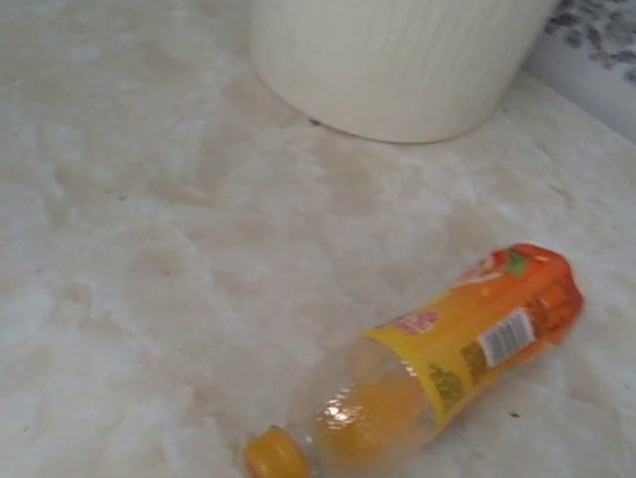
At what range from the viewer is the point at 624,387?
37.0 centimetres

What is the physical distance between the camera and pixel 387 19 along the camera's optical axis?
15.63 inches

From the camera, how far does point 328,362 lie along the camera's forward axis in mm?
290

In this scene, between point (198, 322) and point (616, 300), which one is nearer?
point (198, 322)

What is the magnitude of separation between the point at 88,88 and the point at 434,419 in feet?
1.124

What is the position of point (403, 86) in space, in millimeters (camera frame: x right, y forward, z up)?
(58, 434, 103)

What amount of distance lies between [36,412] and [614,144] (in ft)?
1.586

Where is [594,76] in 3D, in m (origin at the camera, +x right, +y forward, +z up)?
(0.238, 0.546, 0.139)

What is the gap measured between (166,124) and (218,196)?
0.253 ft

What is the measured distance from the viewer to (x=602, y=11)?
52.2 cm

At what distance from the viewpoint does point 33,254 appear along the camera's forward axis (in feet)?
1.168

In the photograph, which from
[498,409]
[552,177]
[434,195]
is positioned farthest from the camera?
[552,177]

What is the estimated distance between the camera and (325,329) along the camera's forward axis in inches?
14.10

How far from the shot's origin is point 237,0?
0.567 m

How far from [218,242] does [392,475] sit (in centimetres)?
17.5

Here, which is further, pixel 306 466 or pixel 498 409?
pixel 498 409

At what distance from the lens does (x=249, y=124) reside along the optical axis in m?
0.463

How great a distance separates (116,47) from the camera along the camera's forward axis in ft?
1.622

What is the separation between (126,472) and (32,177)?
0.206m

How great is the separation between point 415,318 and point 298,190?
0.510 ft

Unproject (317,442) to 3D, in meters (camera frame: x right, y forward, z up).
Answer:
(0.000, 0.270, -0.092)

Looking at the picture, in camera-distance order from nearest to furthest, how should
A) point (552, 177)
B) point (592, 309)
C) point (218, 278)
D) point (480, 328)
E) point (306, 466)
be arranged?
point (306, 466) < point (480, 328) < point (218, 278) < point (592, 309) < point (552, 177)

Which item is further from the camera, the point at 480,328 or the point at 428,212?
the point at 428,212
